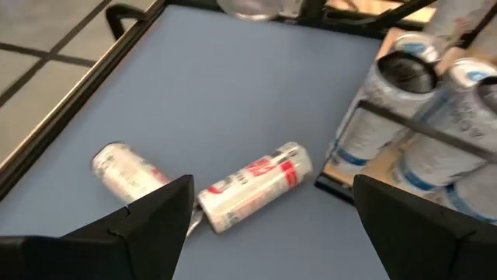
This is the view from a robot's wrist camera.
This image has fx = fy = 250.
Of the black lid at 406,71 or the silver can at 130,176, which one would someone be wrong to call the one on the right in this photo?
the silver can
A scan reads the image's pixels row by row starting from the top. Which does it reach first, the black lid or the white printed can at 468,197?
the black lid
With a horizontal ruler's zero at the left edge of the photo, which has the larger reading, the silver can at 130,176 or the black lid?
the black lid
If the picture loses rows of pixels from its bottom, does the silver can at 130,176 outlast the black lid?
no
